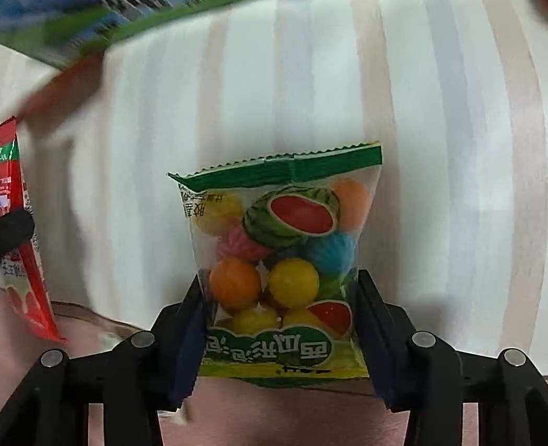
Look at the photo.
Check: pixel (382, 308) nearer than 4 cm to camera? no
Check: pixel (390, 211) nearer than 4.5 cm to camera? no
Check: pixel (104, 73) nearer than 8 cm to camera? no
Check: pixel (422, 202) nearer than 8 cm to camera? no
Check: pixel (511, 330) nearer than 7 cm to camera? no
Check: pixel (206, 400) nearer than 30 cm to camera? yes
